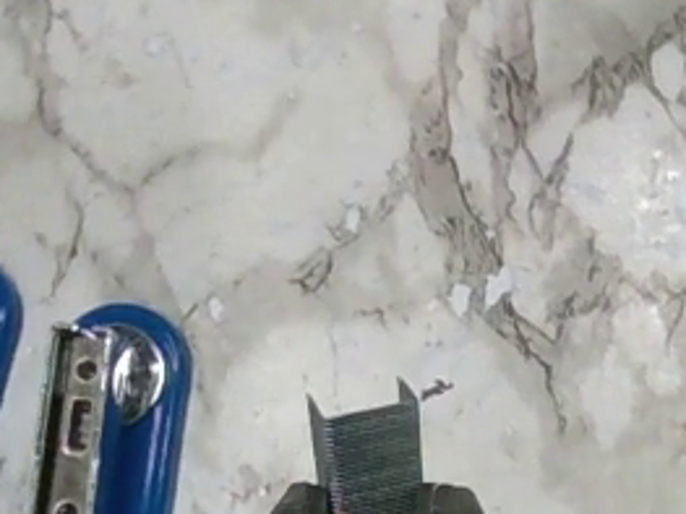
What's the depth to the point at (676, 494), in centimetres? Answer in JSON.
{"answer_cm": 29}
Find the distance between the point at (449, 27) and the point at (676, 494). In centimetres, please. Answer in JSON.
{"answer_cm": 15}
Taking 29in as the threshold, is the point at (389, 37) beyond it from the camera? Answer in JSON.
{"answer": false}
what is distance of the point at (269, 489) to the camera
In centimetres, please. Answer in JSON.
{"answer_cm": 30}
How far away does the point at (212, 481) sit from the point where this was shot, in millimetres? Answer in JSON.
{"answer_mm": 300}
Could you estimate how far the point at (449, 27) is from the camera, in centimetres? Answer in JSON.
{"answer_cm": 34}
